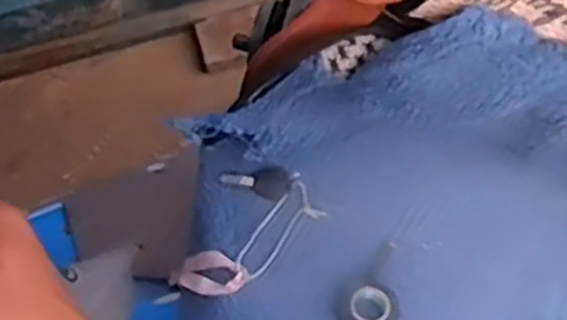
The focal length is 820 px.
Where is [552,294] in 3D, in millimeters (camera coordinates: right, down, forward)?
(264, 133, 823)

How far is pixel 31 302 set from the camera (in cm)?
30.6

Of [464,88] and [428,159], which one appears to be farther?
[428,159]

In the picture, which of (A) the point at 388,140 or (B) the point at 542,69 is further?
(A) the point at 388,140

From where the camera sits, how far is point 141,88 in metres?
1.481

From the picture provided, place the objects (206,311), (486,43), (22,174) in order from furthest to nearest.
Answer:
(22,174) > (206,311) > (486,43)

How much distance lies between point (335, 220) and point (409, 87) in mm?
182

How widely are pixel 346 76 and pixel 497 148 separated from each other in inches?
7.23

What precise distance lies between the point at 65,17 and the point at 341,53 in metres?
0.792

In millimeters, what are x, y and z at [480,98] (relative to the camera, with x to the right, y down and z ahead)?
(165, -51, 706)

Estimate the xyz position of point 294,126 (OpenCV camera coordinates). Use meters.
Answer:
(0.010, -0.033, 0.799)

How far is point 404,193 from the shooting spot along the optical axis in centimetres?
83.7

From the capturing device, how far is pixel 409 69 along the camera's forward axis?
0.698 m

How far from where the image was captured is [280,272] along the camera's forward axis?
826 millimetres

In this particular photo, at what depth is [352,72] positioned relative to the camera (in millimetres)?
751

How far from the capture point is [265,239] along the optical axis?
2.711 ft

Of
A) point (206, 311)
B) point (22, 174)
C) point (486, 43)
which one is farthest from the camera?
point (22, 174)

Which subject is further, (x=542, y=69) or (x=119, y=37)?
(x=119, y=37)

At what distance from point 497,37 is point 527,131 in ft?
0.448

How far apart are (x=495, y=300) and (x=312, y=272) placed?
182 millimetres

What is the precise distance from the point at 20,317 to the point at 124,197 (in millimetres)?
927

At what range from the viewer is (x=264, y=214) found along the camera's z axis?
2.728 ft

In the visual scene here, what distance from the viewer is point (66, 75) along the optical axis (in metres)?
1.476
